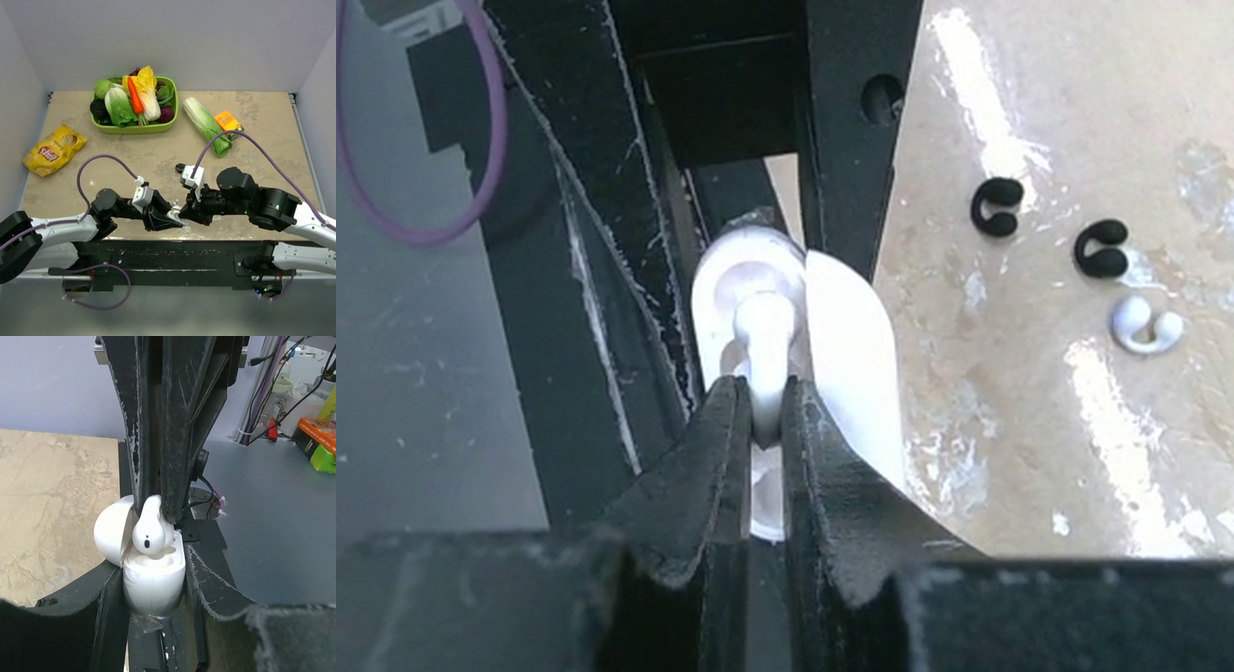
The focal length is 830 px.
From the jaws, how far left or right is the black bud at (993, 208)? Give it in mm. right 101 millimeters
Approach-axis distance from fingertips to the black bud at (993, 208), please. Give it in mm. 192 millimeters
